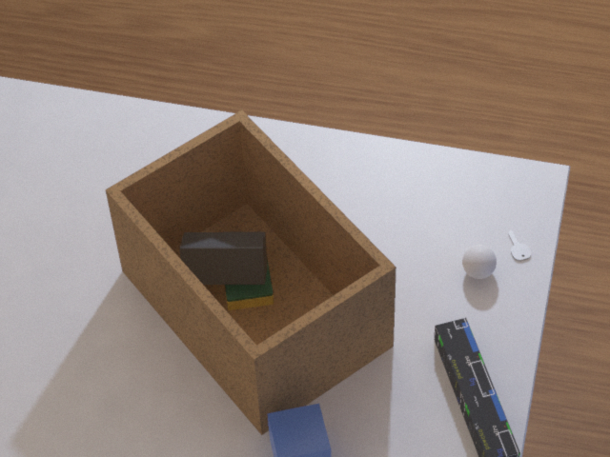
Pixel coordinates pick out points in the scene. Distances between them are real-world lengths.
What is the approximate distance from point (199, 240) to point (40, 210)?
0.26 meters

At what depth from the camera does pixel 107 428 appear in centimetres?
190.3

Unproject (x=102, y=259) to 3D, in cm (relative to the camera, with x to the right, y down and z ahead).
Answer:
(-25.9, 4.0, 205.0)

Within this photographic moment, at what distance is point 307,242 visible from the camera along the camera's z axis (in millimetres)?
1982

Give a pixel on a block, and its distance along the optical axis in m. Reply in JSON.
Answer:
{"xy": [226, 257], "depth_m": 1.949}

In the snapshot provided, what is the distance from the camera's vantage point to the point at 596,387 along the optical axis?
8.616ft

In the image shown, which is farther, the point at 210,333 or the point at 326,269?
the point at 326,269

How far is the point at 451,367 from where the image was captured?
74.88 inches

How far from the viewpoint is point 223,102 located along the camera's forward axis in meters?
3.01

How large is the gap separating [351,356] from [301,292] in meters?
0.14

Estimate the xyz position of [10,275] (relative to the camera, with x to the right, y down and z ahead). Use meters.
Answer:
(-0.374, 0.060, 2.039)

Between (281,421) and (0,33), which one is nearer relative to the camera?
(281,421)

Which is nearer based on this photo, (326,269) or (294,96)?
(326,269)

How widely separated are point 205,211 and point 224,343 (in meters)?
0.27

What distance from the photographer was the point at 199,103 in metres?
3.01

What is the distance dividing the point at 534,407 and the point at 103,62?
1.08 meters

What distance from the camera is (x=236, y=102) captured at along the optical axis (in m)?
3.01

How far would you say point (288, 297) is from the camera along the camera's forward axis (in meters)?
2.00
